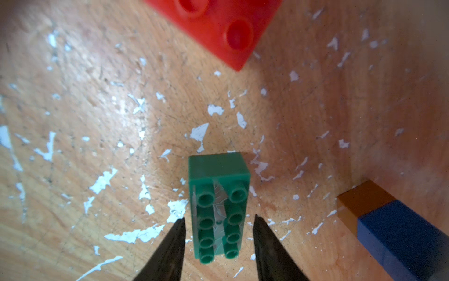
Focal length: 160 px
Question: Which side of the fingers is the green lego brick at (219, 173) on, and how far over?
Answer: left by 1 millimeter

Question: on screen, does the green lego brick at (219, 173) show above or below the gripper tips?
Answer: above

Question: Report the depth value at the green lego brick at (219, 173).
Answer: 81 millimeters

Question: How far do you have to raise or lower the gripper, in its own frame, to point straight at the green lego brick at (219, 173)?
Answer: up by 36 millimeters

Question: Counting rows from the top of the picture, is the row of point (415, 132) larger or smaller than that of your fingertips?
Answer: smaller

